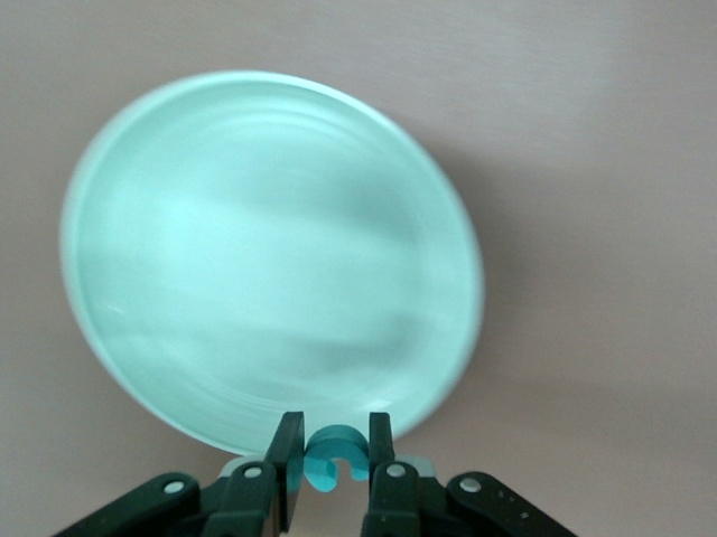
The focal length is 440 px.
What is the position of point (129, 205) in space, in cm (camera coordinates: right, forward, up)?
(-11.2, 20.7, 3.3)

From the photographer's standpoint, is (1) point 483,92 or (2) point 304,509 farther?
(2) point 304,509

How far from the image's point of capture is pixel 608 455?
252mm

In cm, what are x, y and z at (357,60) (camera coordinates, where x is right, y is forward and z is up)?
(-0.2, 19.0, 9.3)

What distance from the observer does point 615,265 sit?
8.35 inches

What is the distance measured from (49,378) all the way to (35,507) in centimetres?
11.7

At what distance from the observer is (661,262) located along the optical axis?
209mm

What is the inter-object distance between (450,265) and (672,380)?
14.2cm

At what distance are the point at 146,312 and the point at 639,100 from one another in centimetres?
25.8

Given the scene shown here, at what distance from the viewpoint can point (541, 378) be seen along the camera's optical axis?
0.237 m

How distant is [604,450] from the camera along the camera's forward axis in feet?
0.822

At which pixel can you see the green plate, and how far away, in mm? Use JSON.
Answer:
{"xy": [269, 246], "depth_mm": 218}

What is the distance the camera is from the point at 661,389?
234 mm

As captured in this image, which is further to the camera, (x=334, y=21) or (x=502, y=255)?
(x=502, y=255)

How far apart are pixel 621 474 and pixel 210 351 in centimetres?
25.1

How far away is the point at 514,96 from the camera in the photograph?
189 mm

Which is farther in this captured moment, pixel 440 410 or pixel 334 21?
pixel 440 410

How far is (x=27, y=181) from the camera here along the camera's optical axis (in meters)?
0.221
